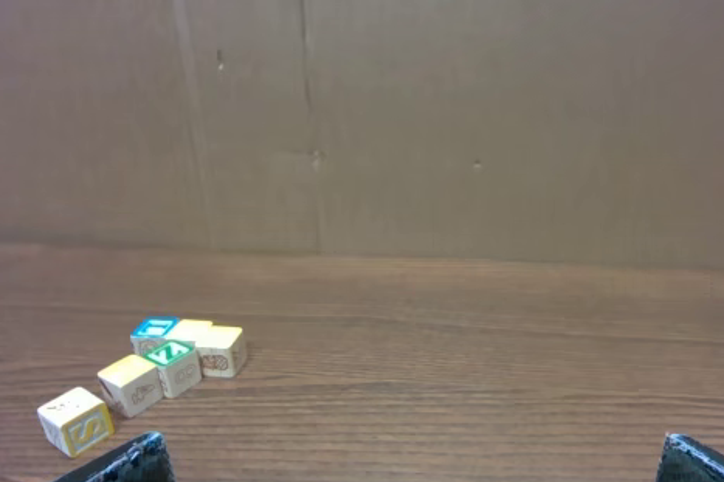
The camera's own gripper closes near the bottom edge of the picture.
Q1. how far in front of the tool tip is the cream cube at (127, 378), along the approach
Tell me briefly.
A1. I'd say 0.227 m.

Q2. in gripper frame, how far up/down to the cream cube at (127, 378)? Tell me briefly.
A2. You'd move 0.148 m down.

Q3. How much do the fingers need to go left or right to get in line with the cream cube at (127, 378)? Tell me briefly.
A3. That's 0.208 m to the left.

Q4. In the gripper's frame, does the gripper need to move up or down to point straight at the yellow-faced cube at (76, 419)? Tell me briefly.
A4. Move the gripper down.

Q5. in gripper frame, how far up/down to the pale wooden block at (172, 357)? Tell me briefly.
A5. You'd move 0.148 m down.

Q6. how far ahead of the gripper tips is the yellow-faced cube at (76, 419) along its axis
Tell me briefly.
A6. Roughly 0.187 m ahead of the tips.

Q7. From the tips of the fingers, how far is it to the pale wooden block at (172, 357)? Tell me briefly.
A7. About 0.350 m.

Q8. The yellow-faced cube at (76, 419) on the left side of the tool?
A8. yep

